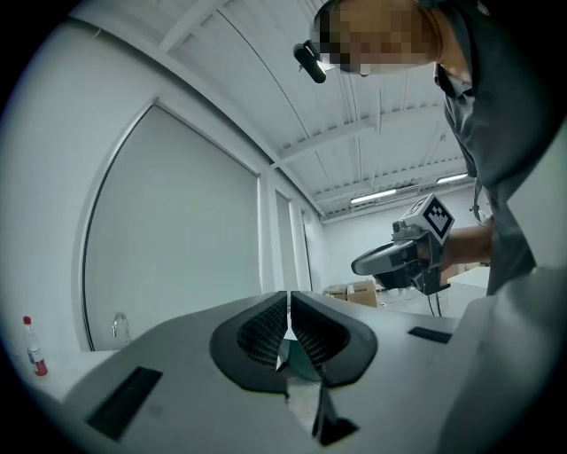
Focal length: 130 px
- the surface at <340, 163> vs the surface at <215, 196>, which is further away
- the surface at <340, 163>
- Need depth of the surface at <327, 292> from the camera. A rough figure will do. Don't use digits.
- two hundred seventy-seven centimetres
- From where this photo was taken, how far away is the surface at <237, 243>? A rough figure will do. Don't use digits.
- one hundred thirty-four centimetres
